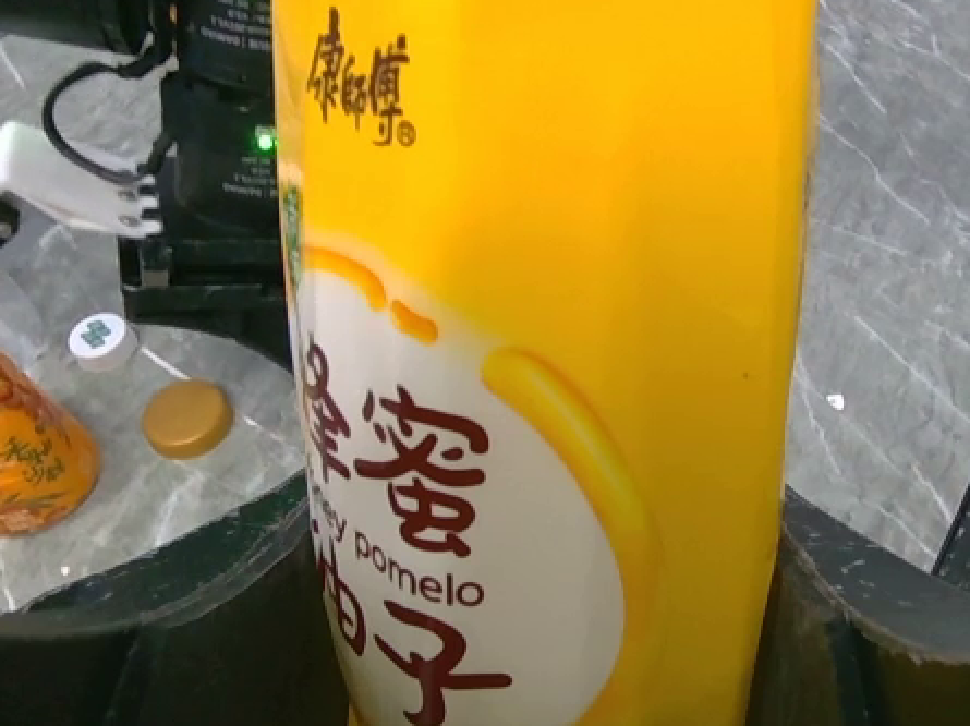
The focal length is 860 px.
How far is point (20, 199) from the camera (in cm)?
30.9
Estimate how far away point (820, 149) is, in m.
0.55
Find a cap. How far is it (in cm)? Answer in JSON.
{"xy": [101, 339], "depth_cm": 43.7}
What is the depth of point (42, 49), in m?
0.61
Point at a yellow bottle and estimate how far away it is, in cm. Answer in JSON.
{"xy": [541, 16], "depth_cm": 5.6}
